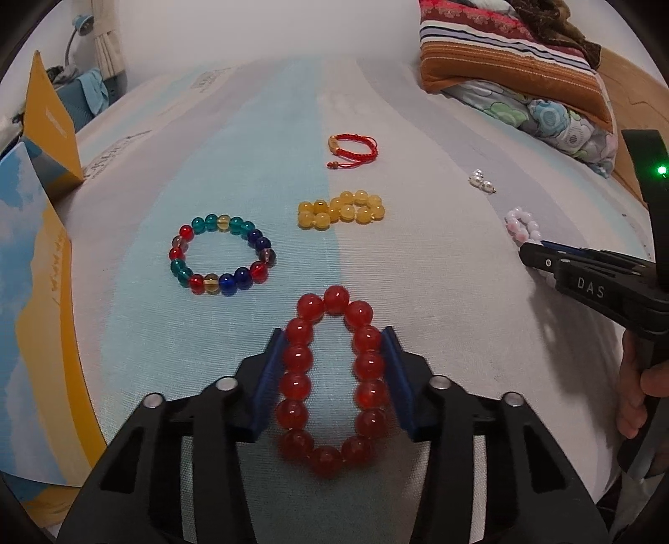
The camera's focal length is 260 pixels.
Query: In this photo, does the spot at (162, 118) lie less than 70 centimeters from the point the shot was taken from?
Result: Yes
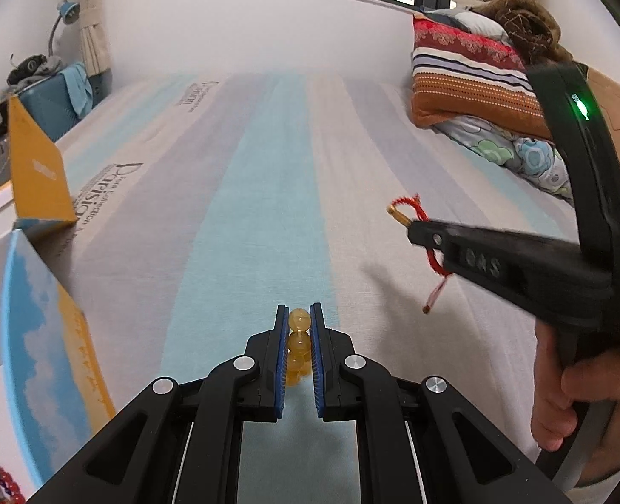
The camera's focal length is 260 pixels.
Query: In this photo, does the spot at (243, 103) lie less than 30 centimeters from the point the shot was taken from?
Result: No
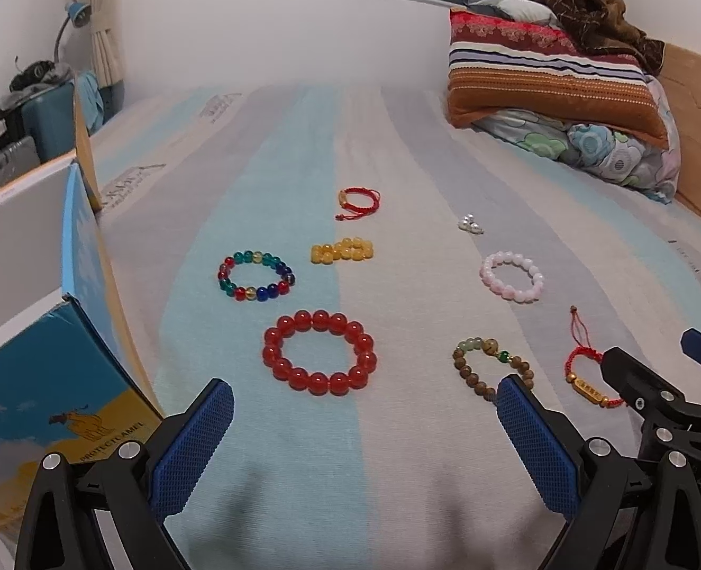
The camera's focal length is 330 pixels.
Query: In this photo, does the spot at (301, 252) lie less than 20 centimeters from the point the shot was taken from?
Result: No
